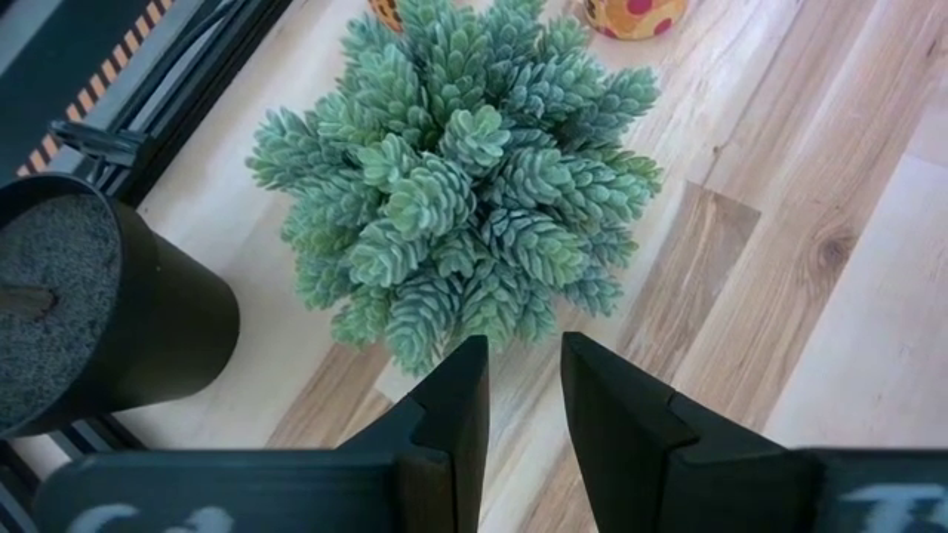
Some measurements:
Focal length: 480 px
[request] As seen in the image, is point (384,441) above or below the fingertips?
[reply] Below.
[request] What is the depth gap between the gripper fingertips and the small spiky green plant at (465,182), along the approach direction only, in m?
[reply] Approximately 0.05 metres.
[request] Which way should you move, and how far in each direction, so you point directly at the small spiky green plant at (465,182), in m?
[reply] Left: 0.01 metres, up: 0.03 metres.
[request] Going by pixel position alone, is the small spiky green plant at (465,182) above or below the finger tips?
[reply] Above.
